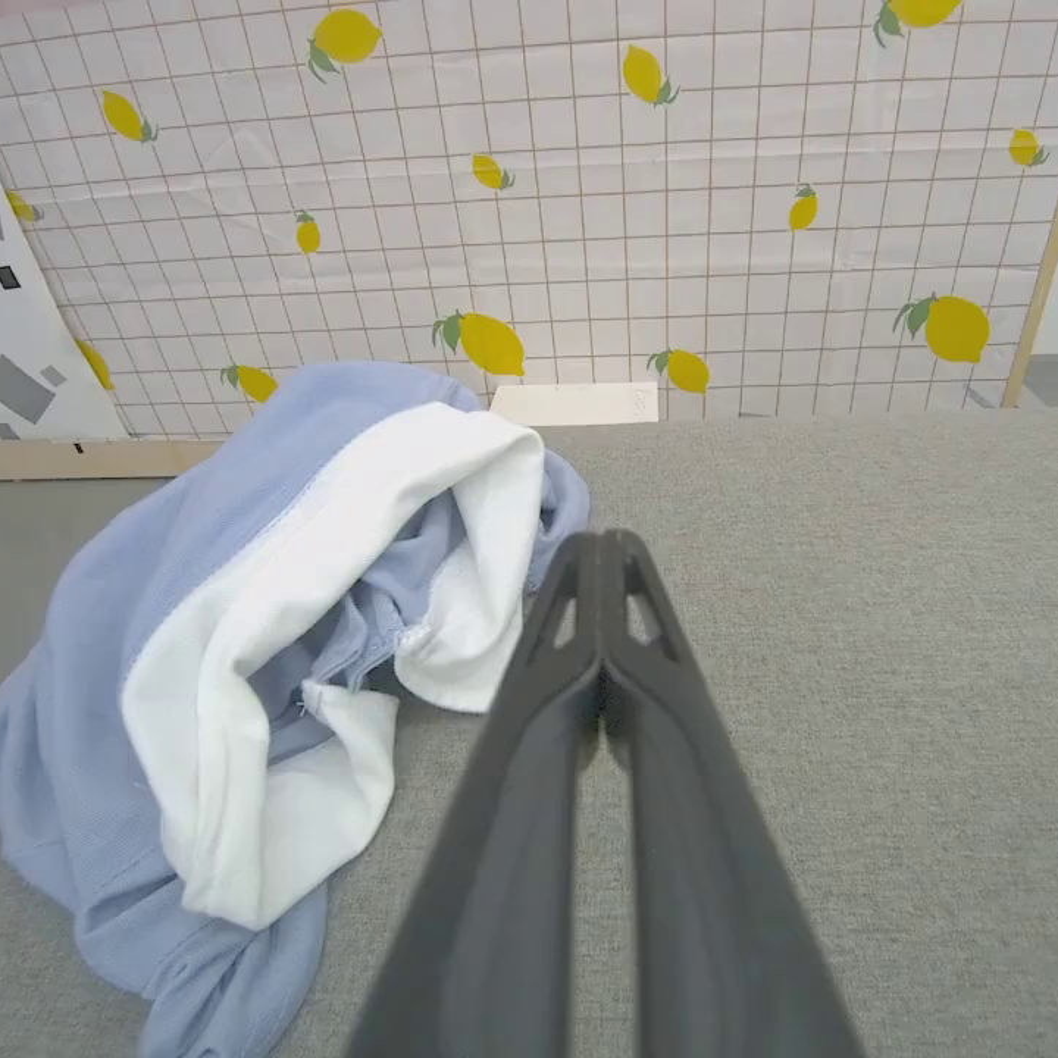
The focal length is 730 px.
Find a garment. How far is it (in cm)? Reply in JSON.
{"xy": [180, 754], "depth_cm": 20.4}
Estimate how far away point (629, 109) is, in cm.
73.3
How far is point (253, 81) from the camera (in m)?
0.740
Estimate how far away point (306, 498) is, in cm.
25.0
